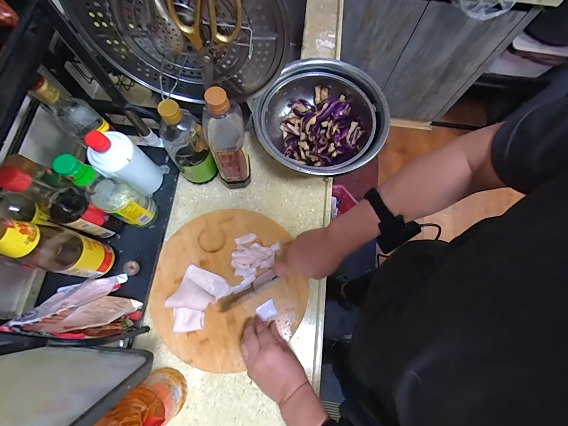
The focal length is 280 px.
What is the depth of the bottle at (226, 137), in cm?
53.5
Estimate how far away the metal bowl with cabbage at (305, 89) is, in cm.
65.0
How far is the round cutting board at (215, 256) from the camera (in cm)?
58.1
